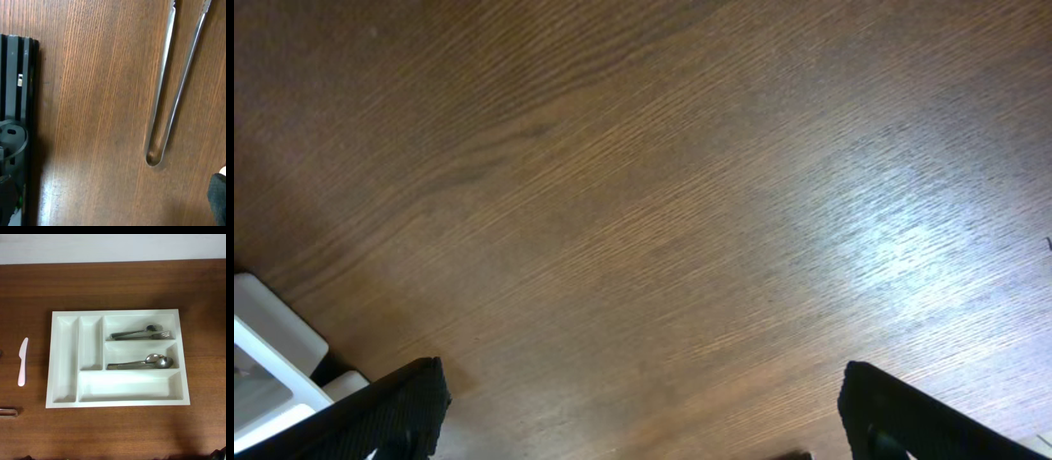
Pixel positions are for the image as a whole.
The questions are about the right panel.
1. Distance from the jaw tips to the white block at (272,339) along the approach axis? In cm, please. Format: JSON
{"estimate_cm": 15.1}
2. Give me the side offset to the white block at (272,339), measured from the fingertips. In cm, please. Format: JSON Use signs: + is right.
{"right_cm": -25.3}
